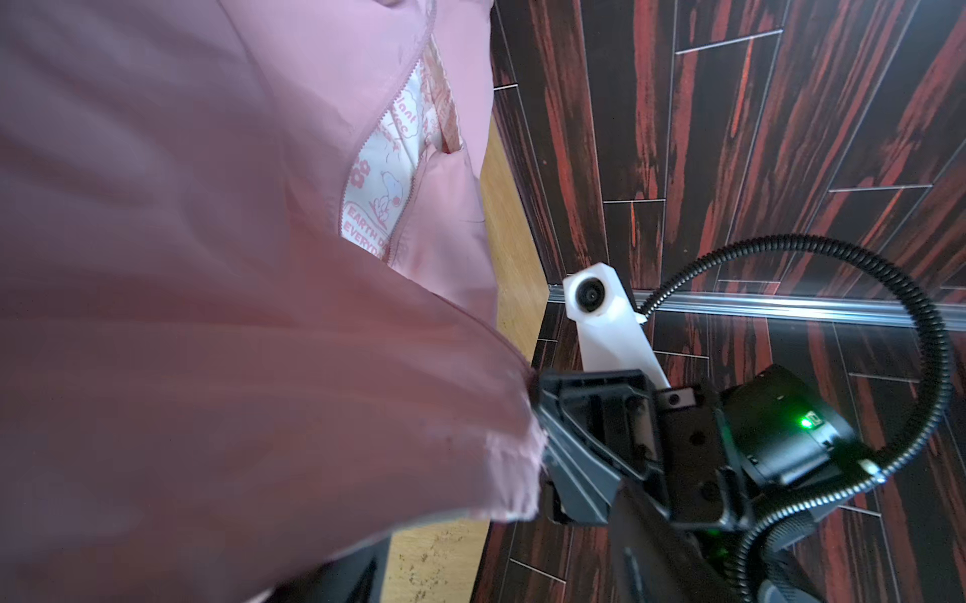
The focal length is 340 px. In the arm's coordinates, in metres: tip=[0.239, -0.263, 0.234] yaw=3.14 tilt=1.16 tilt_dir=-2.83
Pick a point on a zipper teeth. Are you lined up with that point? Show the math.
Zipper teeth: pixel (430, 21)
Spot straight below the gripper: (485, 500)
Error right in the picture ≈ 0.199 m, ignoring height (the point only appears left of the landing spot because of the viewpoint)
Error up in the picture ≈ 0.240 m
Picture right, in the arm's axes = (cos(yaw), sin(yaw)) = (cos(3.14), sin(3.14)) = (-1.000, 0.002)
Picture up, in the arm's axes = (-sin(yaw), cos(yaw)) = (-0.002, -1.000)
Move = error right × picture right + error up × picture up = 0.199 × (-1.000, 0.002) + 0.240 × (-0.002, -1.000) = (-0.199, -0.240) m
Goal = tip + move = (0.239, -0.263) + (-0.199, -0.240) = (0.040, -0.503) m
Distance to move = √((-0.199)² + (-0.240)²) = 0.312 m
Lined up (within 0.02 m)? 0.312 ≥ 0.02, so no
